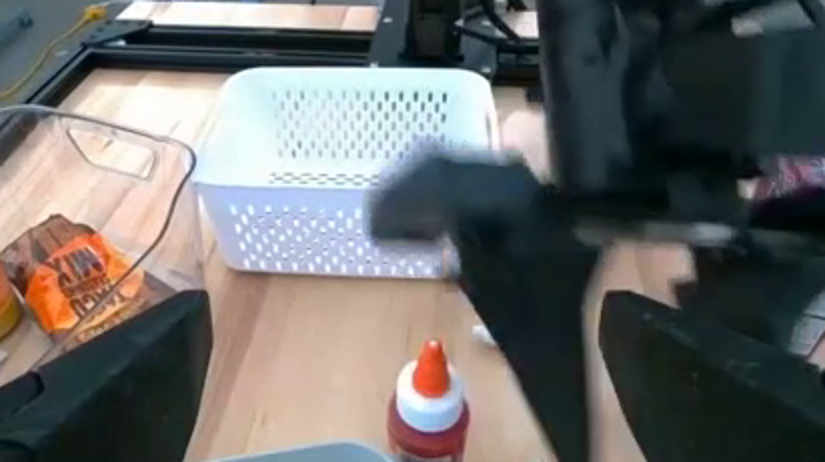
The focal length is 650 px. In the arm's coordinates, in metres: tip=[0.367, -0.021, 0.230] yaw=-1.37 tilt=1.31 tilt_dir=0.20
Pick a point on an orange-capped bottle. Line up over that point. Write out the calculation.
Orange-capped bottle: pixel (427, 429)
Going straight down, the gripper lands: below the image
Offset right in the image: about 0.017 m
Offset up in the image: about 0.084 m
Image right, in the arm's axes = (cos(yaw), sin(yaw)) = (cos(-1.37), sin(-1.37)) = (0.199, -0.980)
Image up, in the arm's axes = (-sin(yaw), cos(yaw)) = (0.980, 0.199)
Move = offset right * image right + offset up * image up = 0.017 * (0.199, -0.980) + 0.084 * (0.980, 0.199) = (0.086, 0.000) m
Goal = tip + move = (0.367, -0.021) + (0.086, 0.000) = (0.453, -0.021) m
Distance to move = sqrt(0.086^2 + 0.000^2) = 0.086 m
Lined up before the move (within 0.02 m)? 0.086 >= 0.02, so no
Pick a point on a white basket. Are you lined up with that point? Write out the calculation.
White basket: pixel (347, 169)
Going straight down, the gripper lands: below the image
Offset right in the image: about -0.018 m
Offset up in the image: about 0.384 m
Image right, in the arm's axes = (cos(yaw), sin(yaw)) = (cos(-1.37), sin(-1.37)) = (0.199, -0.980)
Image up, in the arm's axes = (-sin(yaw), cos(yaw)) = (0.980, 0.199)
Move = offset right * image right + offset up * image up = -0.018 * (0.199, -0.980) + 0.384 * (0.980, 0.199) = (0.373, 0.094) m
Goal = tip + move = (0.367, -0.021) + (0.373, 0.094) = (0.740, 0.073) m
Distance to move = sqrt(0.373^2 + 0.094^2) = 0.385 m
Lined up (within 0.02 m)? 0.385 >= 0.02, so no
